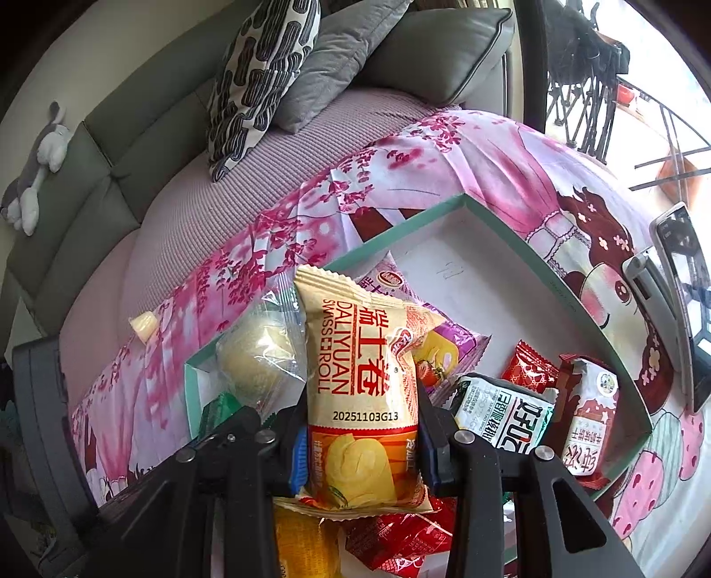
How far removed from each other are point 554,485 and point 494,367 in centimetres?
11.6

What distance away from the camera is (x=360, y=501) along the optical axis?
74mm

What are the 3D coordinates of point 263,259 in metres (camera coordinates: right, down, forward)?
(-0.105, -0.058, 0.278)

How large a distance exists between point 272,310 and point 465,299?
13.9 cm

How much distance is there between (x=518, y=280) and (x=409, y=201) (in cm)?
13.4

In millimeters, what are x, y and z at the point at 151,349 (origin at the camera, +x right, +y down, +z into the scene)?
(-281, 48, 288)

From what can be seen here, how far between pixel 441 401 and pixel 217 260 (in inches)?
12.14

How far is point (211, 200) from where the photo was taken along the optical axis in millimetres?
377

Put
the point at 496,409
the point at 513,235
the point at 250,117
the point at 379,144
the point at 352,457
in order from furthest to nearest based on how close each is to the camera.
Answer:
the point at 250,117 → the point at 379,144 → the point at 513,235 → the point at 496,409 → the point at 352,457

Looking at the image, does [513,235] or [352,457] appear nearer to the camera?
[352,457]

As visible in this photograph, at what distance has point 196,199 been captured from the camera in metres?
0.395

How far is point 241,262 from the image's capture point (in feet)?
0.961

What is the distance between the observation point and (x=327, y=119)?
1.239ft

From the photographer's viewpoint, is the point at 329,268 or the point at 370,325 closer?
the point at 370,325

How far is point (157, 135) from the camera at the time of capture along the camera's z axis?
517 mm

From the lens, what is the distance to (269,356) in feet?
0.573

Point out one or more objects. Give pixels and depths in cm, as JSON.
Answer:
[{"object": "Swiss roll packet", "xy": [360, 378], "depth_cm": 8.6}]

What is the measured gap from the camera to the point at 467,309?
0.185m
